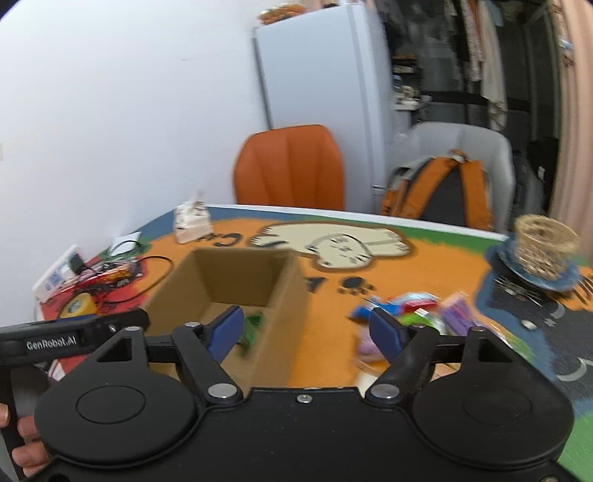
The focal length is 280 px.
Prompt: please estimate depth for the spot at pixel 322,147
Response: About 110.2 cm.

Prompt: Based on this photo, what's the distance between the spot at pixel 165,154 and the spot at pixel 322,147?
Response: About 62.7 cm.

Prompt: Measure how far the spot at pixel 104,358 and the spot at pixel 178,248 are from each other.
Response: About 60.6 cm.

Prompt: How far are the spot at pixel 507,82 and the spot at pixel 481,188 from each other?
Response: About 268.4 cm.

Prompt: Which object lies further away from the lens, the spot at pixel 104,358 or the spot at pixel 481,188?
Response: The spot at pixel 481,188.

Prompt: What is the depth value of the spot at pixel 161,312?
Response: About 30.5 cm.

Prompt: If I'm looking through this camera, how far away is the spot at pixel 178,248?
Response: About 61.9 cm.

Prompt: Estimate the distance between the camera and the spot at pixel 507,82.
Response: About 200.0 cm.

